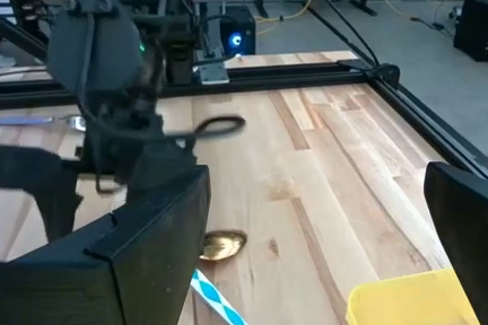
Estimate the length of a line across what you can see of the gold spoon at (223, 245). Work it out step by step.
Actual size: about 2.9 cm
Endpoints: (223, 230), (223, 258)
Apparent size = 258 - 230 = 28 px
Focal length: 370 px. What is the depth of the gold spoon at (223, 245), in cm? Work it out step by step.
Distance from the camera = focal length * actual size / apparent size = 370 * 2.9 / 28 = 38.3 cm
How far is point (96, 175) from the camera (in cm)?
30.9
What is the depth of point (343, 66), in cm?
78.3
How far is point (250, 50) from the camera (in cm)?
237.8
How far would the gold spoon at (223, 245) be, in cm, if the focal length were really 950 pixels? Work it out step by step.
Distance from the camera = focal length * actual size / apparent size = 950 * 2.9 / 28 = 98.4 cm
